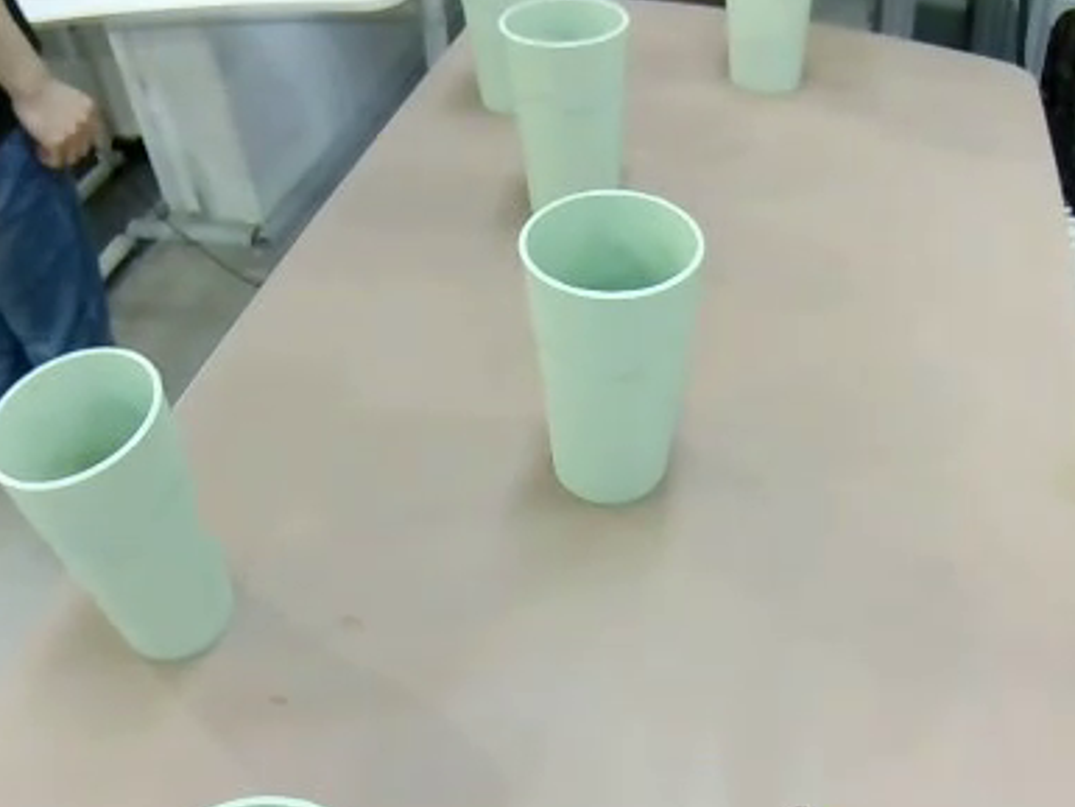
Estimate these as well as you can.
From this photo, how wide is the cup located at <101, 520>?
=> 2.9 in
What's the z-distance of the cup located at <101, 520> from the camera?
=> 17.2 in
